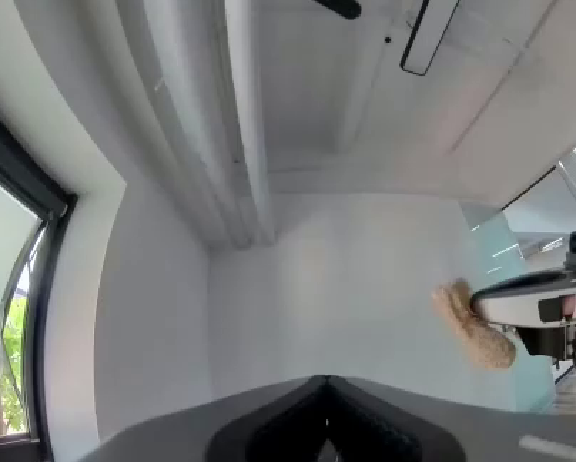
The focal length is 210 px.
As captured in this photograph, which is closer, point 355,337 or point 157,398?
point 157,398

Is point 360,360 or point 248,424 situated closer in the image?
point 248,424

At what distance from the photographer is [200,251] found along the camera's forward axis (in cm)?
158.4

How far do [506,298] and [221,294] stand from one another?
1657 mm

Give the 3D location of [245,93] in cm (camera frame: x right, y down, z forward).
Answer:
(-18.2, -56.4, 84.5)

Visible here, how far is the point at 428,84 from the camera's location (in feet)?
3.435

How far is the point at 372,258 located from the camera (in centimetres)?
166.2

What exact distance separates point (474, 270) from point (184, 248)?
8.019ft

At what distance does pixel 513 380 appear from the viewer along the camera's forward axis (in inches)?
39.85

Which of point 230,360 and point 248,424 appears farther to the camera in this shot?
point 230,360

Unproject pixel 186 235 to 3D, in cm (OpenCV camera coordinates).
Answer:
(-66.0, 1.9, 137.8)

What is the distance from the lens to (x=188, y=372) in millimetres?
1035

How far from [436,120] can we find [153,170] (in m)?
1.750

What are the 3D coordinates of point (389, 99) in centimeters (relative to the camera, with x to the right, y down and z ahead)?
(60.3, -86.1, 120.1)

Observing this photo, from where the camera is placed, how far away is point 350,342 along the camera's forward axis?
1.363 metres

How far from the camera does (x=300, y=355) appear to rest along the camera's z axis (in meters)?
1.346

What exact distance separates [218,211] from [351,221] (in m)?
1.076

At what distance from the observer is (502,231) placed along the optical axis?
1.752m

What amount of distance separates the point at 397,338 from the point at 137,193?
1.829 m

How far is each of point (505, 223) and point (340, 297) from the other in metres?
2.247

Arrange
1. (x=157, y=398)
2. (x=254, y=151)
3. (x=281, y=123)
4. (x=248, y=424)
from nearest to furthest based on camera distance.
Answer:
(x=248, y=424)
(x=157, y=398)
(x=254, y=151)
(x=281, y=123)

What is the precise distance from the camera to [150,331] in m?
0.828

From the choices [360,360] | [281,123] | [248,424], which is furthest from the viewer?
[281,123]
